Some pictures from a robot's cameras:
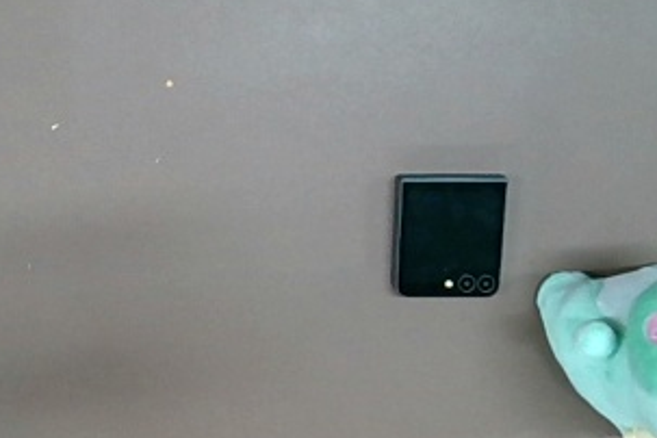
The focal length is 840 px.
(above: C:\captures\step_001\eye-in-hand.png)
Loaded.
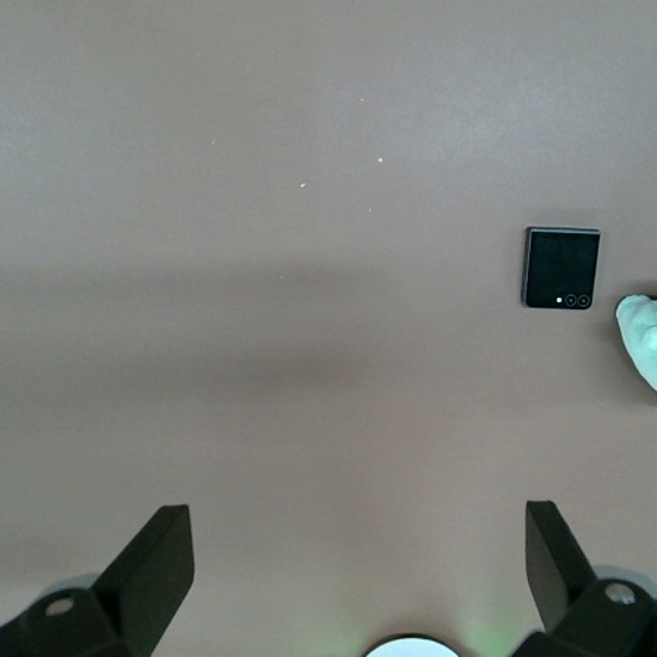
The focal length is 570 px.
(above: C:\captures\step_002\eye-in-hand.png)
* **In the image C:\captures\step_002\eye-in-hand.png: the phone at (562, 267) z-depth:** 587 mm
